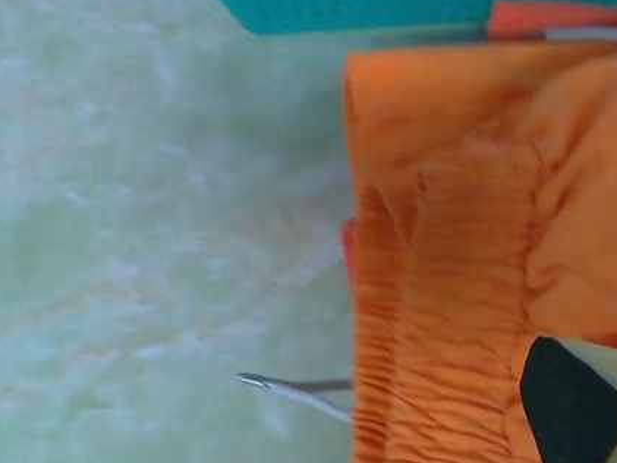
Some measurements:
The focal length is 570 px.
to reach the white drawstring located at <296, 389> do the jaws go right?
yes
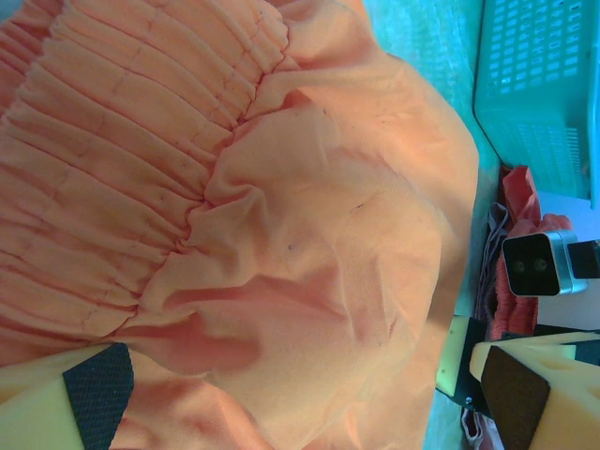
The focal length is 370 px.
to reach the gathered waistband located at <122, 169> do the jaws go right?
no
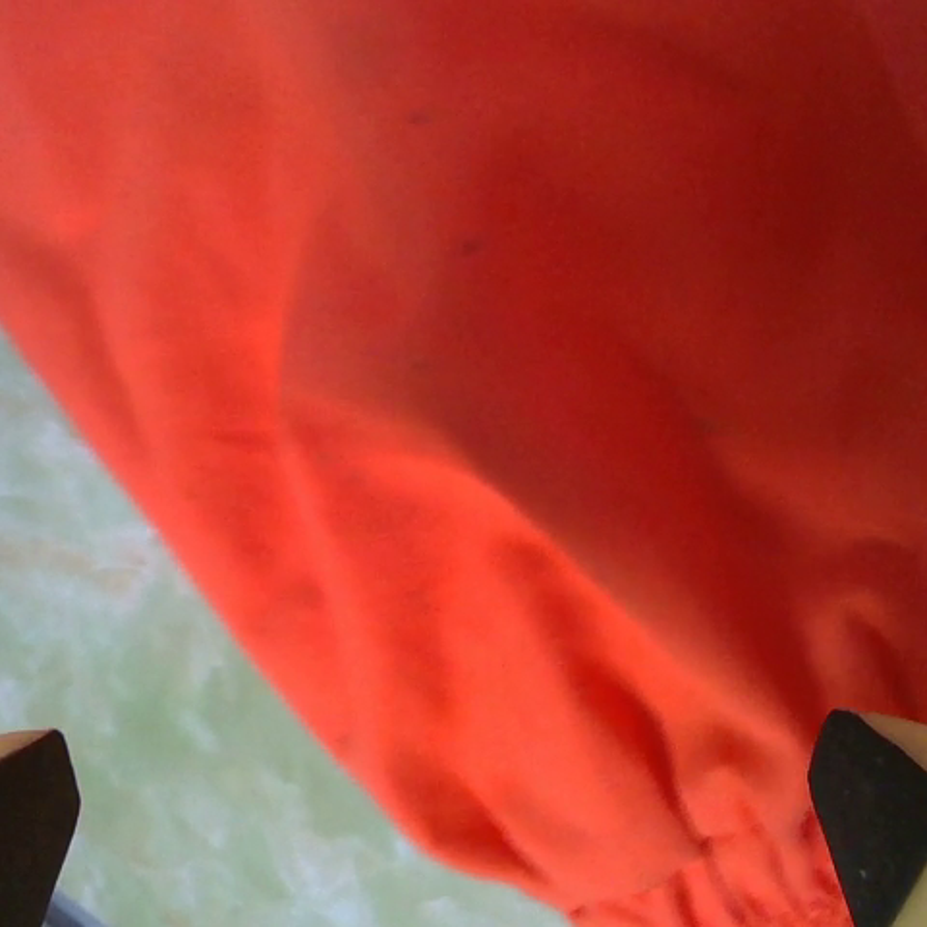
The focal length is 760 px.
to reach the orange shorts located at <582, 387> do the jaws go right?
yes
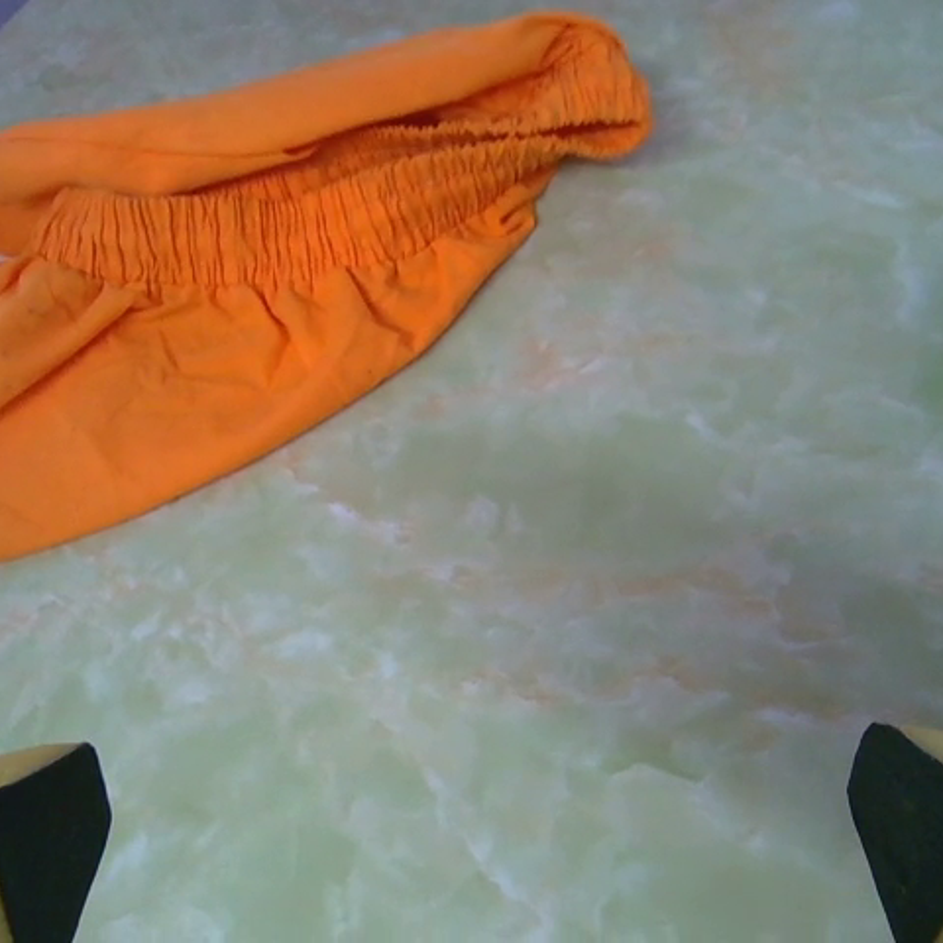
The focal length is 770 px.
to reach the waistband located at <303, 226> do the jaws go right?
no
